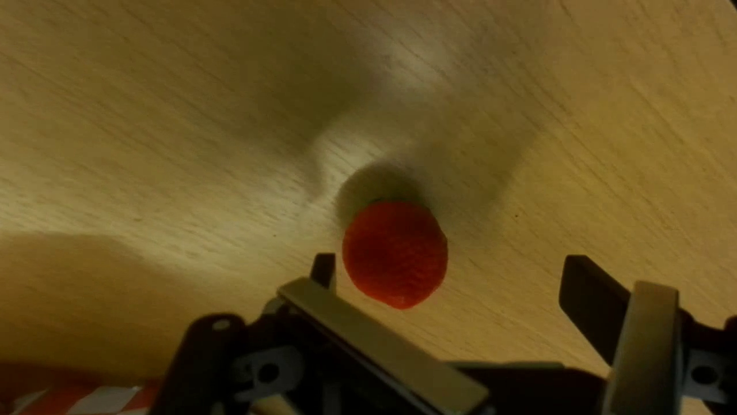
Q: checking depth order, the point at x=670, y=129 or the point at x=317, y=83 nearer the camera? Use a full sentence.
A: In the depth comparison of the point at x=670, y=129 and the point at x=317, y=83, the closer one is the point at x=317, y=83.
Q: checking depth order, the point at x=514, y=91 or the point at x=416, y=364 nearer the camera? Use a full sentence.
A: In the depth comparison of the point at x=514, y=91 and the point at x=416, y=364, the closer one is the point at x=416, y=364.
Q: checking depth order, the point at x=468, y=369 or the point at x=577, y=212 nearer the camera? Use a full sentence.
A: In the depth comparison of the point at x=468, y=369 and the point at x=577, y=212, the closer one is the point at x=468, y=369.
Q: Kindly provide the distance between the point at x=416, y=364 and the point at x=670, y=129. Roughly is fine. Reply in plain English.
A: Straight-line distance, the point at x=416, y=364 to the point at x=670, y=129: 184 mm.
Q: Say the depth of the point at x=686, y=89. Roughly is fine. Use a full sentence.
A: The distance from the camera to the point at x=686, y=89 is 187 mm.
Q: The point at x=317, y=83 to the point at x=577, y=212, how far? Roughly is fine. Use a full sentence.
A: The real-world distance between the point at x=317, y=83 and the point at x=577, y=212 is approximately 143 mm.
